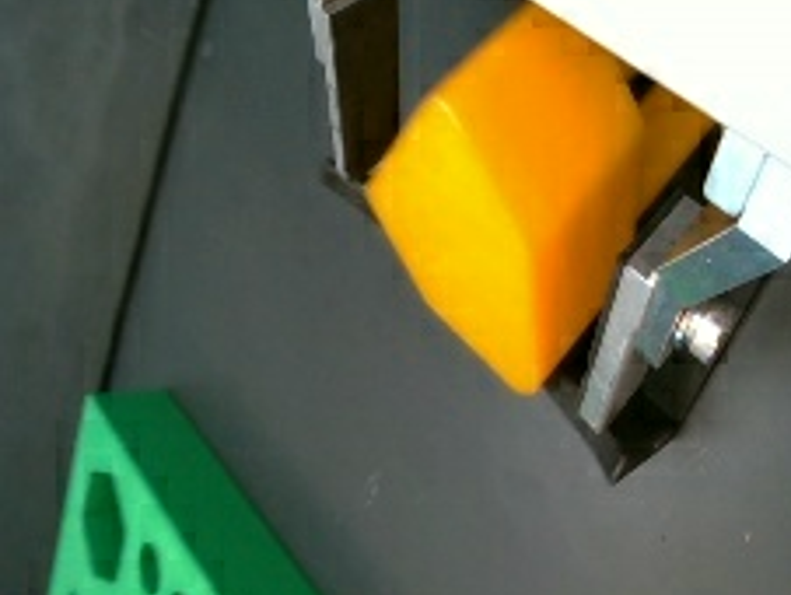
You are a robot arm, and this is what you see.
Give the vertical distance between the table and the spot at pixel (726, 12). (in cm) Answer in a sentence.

Measured up from the table, the spot at pixel (726, 12) is at 13.6 centimeters.

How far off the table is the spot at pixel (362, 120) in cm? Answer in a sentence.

The spot at pixel (362, 120) is 8.6 centimeters above the table.

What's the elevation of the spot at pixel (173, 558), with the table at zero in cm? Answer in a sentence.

Relative to the table, the height of the spot at pixel (173, 558) is 5.0 centimeters.

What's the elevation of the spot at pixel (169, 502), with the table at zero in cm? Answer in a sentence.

Relative to the table, the height of the spot at pixel (169, 502) is 4.3 centimeters.

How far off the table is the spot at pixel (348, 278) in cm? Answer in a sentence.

Measured up from the table, the spot at pixel (348, 278) is at 0.0 centimeters.

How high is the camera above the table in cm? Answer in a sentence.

The lens's height over the table is 20.9 centimeters.

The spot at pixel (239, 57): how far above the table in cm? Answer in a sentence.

The spot at pixel (239, 57) is 0.0 centimeters above the table.

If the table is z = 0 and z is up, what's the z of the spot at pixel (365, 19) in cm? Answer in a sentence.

Measured up from the table, the spot at pixel (365, 19) is at 9.3 centimeters.

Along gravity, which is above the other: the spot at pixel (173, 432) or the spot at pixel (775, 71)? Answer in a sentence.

Of the spot at pixel (173, 432) and the spot at pixel (775, 71), the spot at pixel (775, 71) is higher.

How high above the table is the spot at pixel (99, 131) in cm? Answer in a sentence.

The spot at pixel (99, 131) is 3.4 centimeters above the table.

